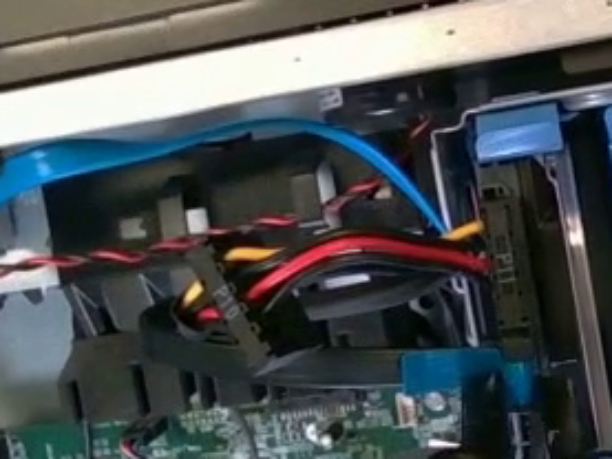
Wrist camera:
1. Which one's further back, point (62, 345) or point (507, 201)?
point (62, 345)
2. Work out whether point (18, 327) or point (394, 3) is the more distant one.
point (18, 327)
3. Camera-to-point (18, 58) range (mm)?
173
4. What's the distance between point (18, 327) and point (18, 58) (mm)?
216
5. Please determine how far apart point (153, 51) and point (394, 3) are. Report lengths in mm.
46
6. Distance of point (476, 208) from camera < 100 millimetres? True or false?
false
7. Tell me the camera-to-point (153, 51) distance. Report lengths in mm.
166
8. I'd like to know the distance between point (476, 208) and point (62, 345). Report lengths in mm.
238
